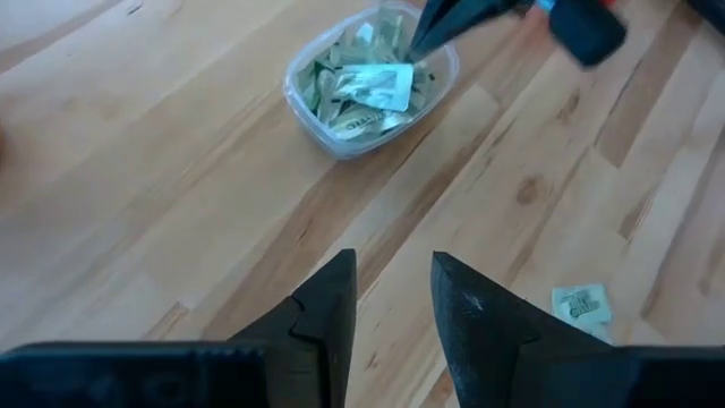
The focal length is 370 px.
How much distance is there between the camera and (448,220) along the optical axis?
1.082 ft

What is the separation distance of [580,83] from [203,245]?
43.2 cm

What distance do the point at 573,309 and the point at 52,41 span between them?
1.624 feet

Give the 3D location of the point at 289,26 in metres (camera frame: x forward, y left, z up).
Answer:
(0.342, 0.071, 0.169)

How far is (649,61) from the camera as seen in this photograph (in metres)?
0.462

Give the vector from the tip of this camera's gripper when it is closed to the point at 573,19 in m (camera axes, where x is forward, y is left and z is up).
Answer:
(0.094, -0.107, 0.124)

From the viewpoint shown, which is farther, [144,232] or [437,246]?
[437,246]

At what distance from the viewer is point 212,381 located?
3.6 centimetres

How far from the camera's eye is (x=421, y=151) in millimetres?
342

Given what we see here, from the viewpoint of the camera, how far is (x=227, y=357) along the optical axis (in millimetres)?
35

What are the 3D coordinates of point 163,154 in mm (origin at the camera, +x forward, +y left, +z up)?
(284, 157, 41)

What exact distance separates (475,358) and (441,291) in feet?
0.072

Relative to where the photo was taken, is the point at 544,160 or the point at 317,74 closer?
the point at 317,74

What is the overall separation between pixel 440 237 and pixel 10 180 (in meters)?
0.324

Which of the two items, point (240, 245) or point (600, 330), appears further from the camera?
point (600, 330)

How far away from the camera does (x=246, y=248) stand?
28.1 centimetres

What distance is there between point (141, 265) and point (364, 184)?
18.1cm

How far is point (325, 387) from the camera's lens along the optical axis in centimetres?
7.4

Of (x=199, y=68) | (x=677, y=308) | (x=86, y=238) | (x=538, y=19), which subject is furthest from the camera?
(x=538, y=19)

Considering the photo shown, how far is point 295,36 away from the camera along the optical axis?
1.117ft

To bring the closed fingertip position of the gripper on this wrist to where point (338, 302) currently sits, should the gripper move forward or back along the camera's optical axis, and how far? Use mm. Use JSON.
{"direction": "back", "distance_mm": 33}

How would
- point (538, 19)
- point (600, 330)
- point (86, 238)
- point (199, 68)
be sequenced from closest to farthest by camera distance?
point (86, 238) → point (199, 68) → point (600, 330) → point (538, 19)

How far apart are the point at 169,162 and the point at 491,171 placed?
0.930 feet

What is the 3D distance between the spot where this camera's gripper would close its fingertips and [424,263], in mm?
210

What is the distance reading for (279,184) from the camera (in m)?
0.301

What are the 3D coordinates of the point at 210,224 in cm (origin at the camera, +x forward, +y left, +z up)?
(27.9, 11.8, -1.4)

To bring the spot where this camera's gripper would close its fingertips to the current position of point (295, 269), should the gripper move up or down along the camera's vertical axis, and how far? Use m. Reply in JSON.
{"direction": "down", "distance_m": 0.029}
